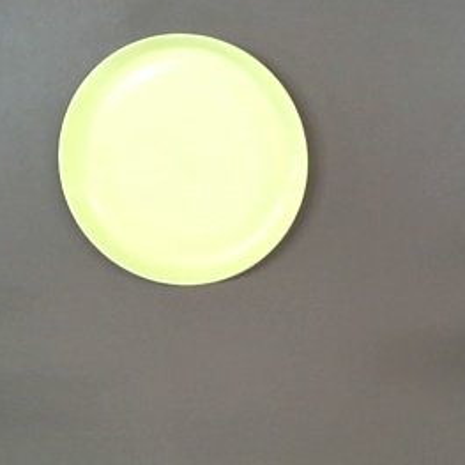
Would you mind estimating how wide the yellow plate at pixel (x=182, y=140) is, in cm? Around 18.6 cm across.
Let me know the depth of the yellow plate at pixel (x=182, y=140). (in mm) About 514 mm.
